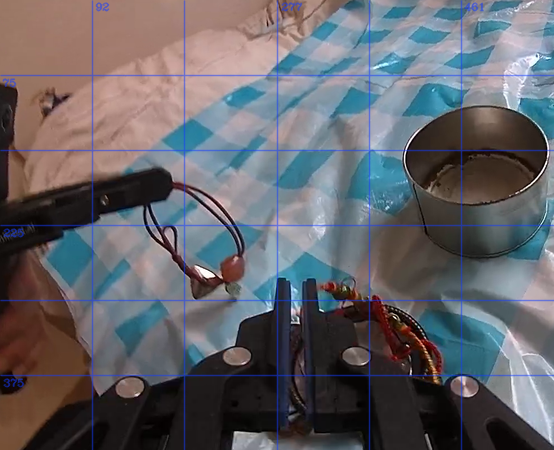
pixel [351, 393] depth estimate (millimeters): 72
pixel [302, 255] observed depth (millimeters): 262
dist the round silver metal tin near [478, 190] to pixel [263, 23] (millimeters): 769
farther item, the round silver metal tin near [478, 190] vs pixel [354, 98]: pixel [354, 98]
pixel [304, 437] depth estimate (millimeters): 158
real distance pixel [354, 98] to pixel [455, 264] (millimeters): 266
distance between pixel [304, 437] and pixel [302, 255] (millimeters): 138
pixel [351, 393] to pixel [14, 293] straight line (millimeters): 214
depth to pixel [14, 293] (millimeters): 173
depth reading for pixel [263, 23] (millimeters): 774
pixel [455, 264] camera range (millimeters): 191
